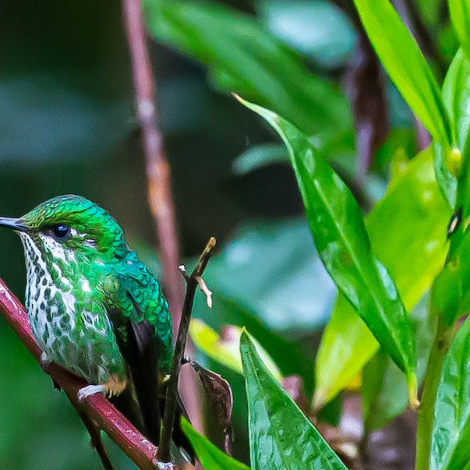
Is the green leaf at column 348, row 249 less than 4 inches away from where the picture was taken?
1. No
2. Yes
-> 1
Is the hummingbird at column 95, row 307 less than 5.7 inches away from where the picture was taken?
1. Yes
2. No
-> 2
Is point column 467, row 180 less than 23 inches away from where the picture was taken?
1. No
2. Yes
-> 2
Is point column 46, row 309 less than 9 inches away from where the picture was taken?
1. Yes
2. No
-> 2
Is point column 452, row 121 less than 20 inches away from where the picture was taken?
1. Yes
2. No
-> 1
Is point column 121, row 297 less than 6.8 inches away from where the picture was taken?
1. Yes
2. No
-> 2
